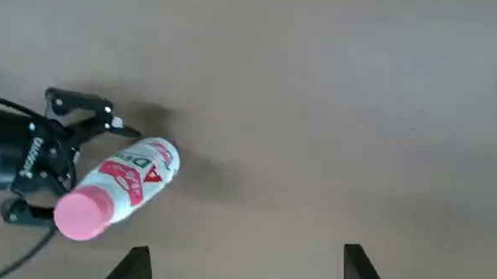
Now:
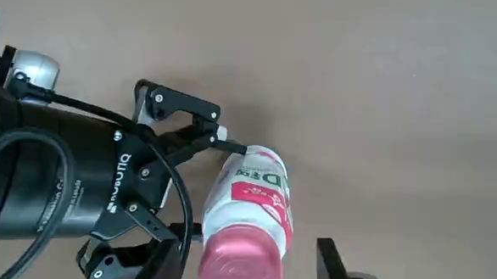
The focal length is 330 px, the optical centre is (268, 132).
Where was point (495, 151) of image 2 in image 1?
[347, 171]
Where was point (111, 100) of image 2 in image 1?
hidden
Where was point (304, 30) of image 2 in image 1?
[209, 64]
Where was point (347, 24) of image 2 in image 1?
[241, 63]
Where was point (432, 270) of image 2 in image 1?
[293, 255]
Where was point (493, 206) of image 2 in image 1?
[342, 212]
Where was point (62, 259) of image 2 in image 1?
hidden
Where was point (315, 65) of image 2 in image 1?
[214, 92]
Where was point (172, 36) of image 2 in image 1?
[107, 57]
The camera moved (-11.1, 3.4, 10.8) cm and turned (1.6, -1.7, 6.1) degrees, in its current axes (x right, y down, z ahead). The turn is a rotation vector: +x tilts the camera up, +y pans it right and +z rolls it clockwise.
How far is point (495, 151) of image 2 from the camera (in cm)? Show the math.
Match in image 1: (347, 171)
Lens distortion: small
Without the rotation = (347, 171) rotated by (-1.6, 1.7, -6.1) degrees = (362, 171)
Disparity in x = 362 - 495 = -133 px
Pixels from centre = 362 - 268 = 94 px
Depth = (focal length * move right - pixels from centre * move ahead) / disparity = (330 * (-11.1) - 94 * 10.8) / (-133) = (-3663 - 1015.2) / (-133) = -4678.2 / (-133) = 35.2 cm
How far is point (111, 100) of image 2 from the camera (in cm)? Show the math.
Match in image 1: hidden, so can't triangulate
Depth by eye ≈ 34.1 cm
